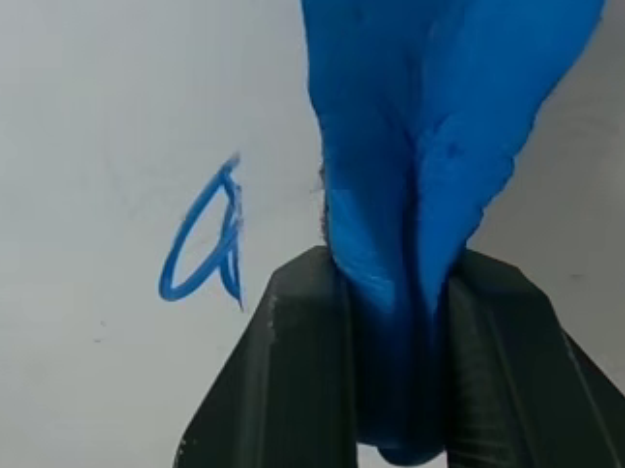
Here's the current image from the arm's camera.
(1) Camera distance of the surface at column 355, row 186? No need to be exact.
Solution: Depth: 0.09 m.
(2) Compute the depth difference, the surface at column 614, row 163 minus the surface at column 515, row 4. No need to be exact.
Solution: 0.02 m more distance.
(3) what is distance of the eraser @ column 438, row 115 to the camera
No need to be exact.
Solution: Close to 0.09 m.
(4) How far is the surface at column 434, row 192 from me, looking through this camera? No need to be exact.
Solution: Close to 0.09 m.
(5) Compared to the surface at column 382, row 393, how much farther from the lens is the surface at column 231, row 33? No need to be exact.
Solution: Around 0.02 m, I think.
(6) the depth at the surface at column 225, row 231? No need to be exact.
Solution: The camera is 0.13 m from the surface at column 225, row 231.
